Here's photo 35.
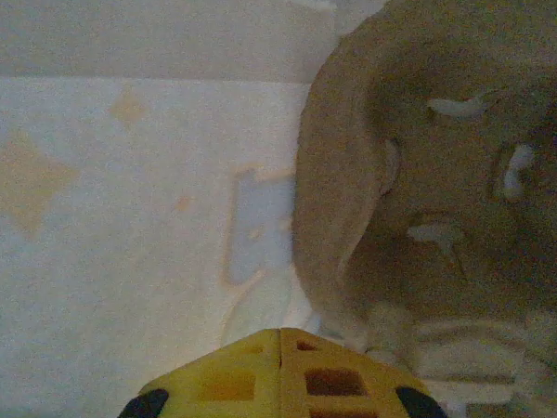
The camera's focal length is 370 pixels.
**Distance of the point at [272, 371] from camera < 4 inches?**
Yep

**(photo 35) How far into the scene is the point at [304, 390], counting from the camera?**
The estimated depth of the point at [304, 390] from the camera is 2.5 inches.

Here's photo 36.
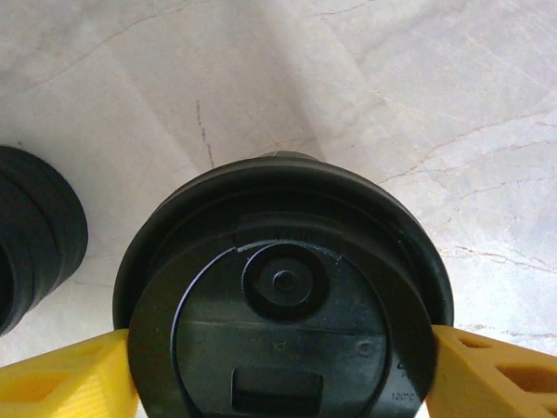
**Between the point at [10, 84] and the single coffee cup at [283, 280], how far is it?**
The distance of the single coffee cup at [283, 280] from the point at [10, 84] is about 7.6 inches.

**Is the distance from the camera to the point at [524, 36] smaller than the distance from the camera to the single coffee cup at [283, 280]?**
Nope

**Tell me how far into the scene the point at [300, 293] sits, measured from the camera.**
The distance between the lens and the point at [300, 293] is 3.0 inches.

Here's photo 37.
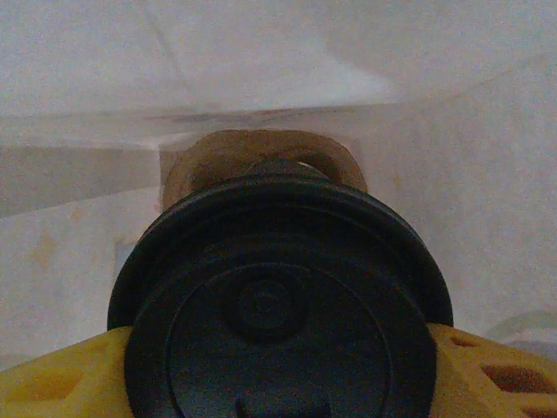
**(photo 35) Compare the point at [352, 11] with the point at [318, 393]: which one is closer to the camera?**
Between the point at [318, 393] and the point at [352, 11], the nearer to the camera turns out to be the point at [318, 393].

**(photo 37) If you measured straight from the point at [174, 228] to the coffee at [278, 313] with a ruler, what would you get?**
A string stretched from the point at [174, 228] to the coffee at [278, 313] would measure 1.2 inches.

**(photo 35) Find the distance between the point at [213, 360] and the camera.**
The point at [213, 360] has a depth from the camera of 2.9 inches.

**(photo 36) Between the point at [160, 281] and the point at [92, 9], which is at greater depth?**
Looking at the point at [160, 281] and the point at [92, 9], the one further back is the point at [92, 9].

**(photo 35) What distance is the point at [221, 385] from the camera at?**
The point at [221, 385] is at a depth of 2.8 inches.

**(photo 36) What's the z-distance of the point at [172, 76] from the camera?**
The camera's distance to the point at [172, 76] comes out to 7.1 inches.

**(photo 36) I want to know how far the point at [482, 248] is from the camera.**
The z-distance from the camera to the point at [482, 248] is 7.9 inches.

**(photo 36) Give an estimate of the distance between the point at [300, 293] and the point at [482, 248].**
The distance of the point at [300, 293] from the point at [482, 248] is about 6.5 inches.

